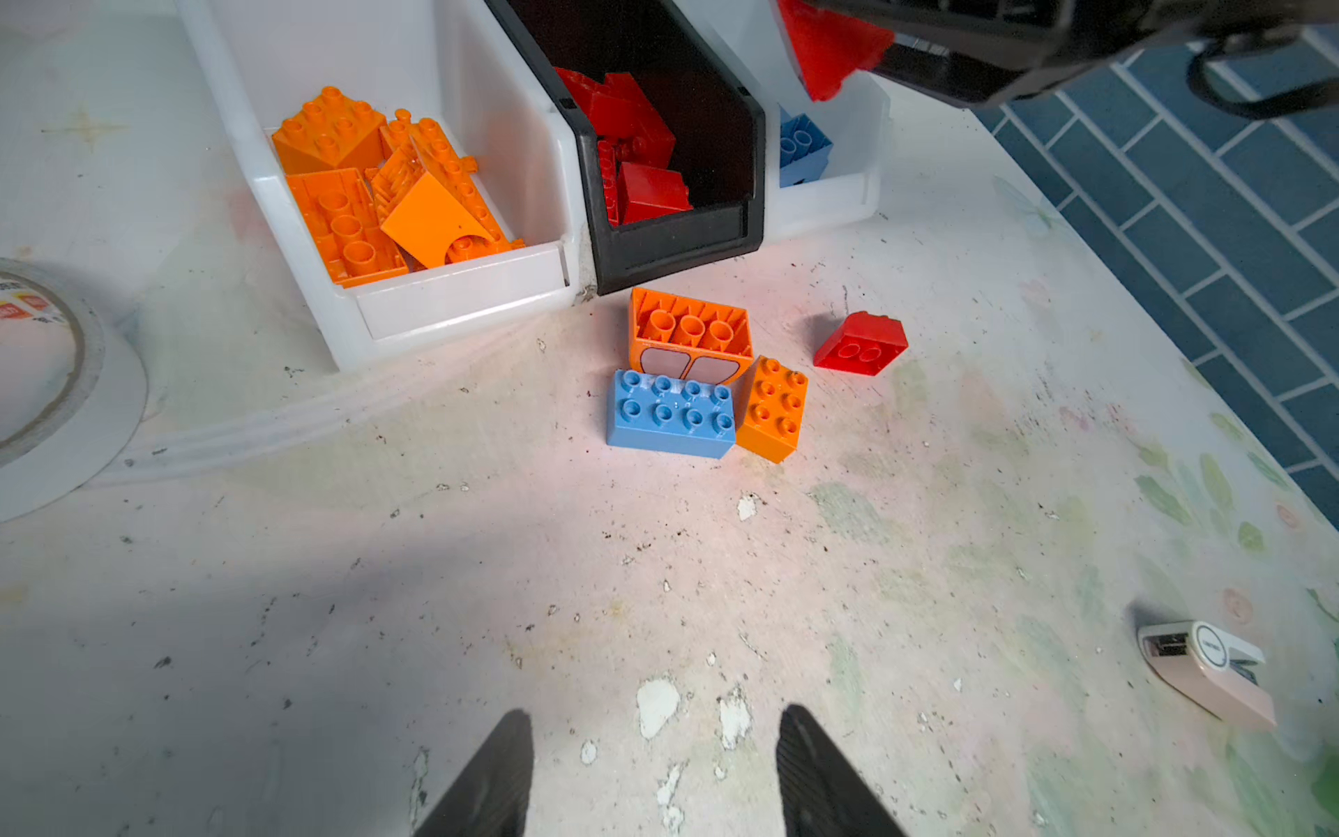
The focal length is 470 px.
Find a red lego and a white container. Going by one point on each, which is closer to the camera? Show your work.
Red lego: at (867, 344), depth ≈ 29.7 cm
White container: at (425, 56), depth ≈ 26.8 cm
Depths: 26.8 < 29.7
Answer: white container
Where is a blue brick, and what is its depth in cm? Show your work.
Pixel: (667, 413)
Edges: (609, 407), (733, 421)
Size in the image = sqrt((733 - 609)^2 + (421 - 407)^2) = 125 px
Actual size ≈ 6.5 cm
Depth = focal length * actual size / size in the image = 470 * 6.5 / 125 = 24.4 cm
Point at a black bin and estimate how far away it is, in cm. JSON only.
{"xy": [588, 36], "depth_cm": 30.7}
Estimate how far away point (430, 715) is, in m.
0.173
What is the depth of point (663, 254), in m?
0.259
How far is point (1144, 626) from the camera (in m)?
0.300
